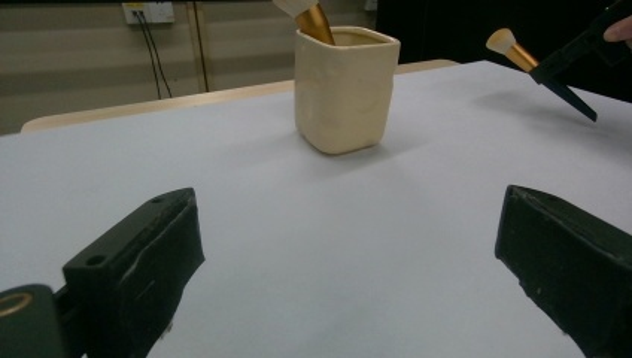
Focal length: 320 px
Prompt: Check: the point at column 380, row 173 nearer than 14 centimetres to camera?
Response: No.

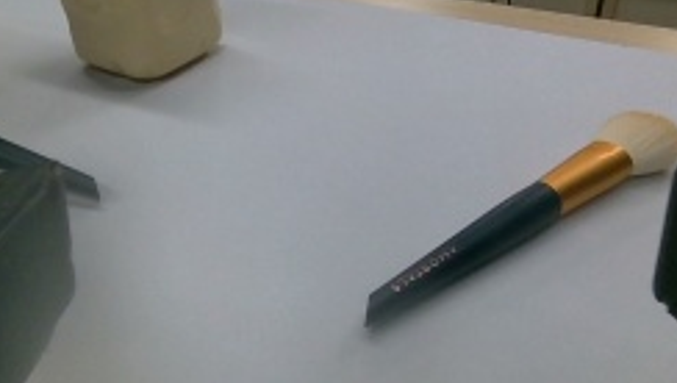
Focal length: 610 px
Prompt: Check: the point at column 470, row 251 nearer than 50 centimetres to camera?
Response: Yes.

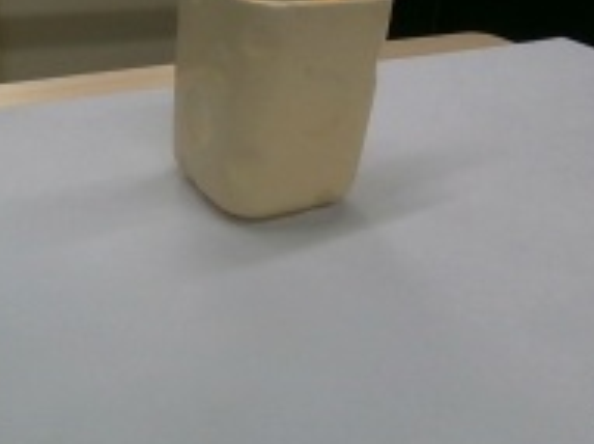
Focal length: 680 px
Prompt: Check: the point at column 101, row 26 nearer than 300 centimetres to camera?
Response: Yes.

